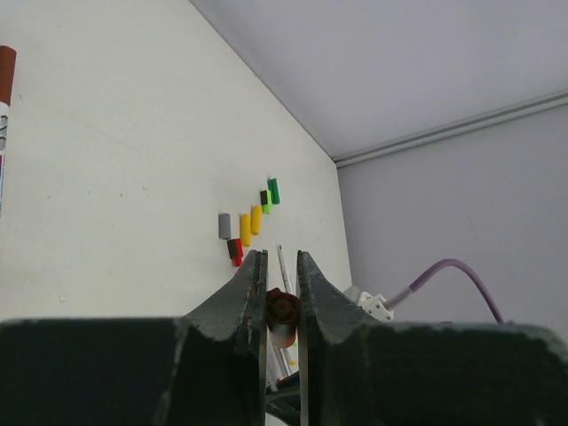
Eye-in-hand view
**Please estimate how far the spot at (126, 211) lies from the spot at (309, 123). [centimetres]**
55.4 centimetres

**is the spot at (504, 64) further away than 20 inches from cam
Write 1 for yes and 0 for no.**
1

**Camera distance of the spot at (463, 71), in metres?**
0.664 metres

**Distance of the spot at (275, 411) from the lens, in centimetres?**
38.2 centimetres

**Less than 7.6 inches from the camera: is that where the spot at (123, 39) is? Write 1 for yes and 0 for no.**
0

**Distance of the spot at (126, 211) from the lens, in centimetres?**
29.8 centimetres

